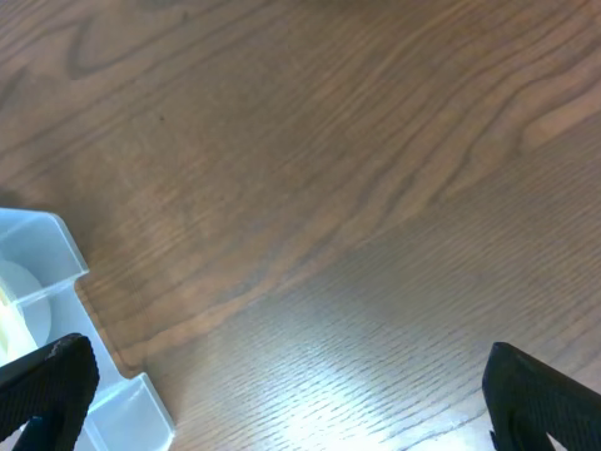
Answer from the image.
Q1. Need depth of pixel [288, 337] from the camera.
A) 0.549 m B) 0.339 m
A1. B

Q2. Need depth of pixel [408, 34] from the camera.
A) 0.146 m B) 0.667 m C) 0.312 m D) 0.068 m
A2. C

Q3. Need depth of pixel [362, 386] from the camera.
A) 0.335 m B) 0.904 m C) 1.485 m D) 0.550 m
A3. A

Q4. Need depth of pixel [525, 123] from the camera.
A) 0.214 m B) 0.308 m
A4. B

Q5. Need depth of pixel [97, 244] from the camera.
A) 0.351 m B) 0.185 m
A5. A

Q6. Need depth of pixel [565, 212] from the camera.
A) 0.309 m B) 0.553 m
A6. A

